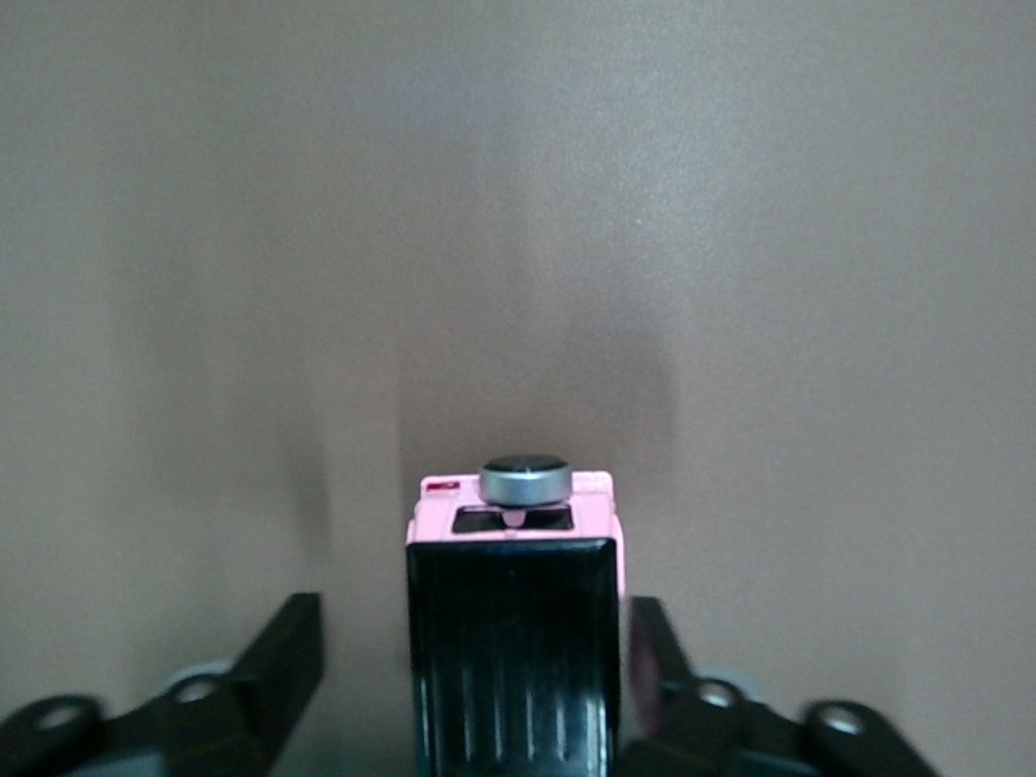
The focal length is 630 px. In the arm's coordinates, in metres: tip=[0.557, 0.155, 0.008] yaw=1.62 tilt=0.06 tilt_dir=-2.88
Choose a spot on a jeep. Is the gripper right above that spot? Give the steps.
Jeep: at (515, 622)
Going straight down, the gripper lands at: (480, 619)
Gap right in the image ≈ 0.010 m
Gap up in the image ≈ 0.017 m
Image right, in the arm's axes = (cos(yaw), sin(yaw)) = (cos(1.62), sin(1.62)) = (-0.049, 0.999)
Image up, in the arm's axes = (-sin(yaw), cos(yaw)) = (-0.999, -0.049)
Move = gap right · image right + gap up · image up = 0.010 · (-0.049, 0.999) + 0.017 · (-0.999, -0.049) = (-0.017, 0.009) m
New position = tip + move = (0.557, 0.155) + (-0.017, 0.009) = (0.540, 0.164) m
Length of the move = √((-0.017)² + 0.009²) = 0.019 m
Lined up (within 0.02 m)? 0.019 < 0.02, so yes
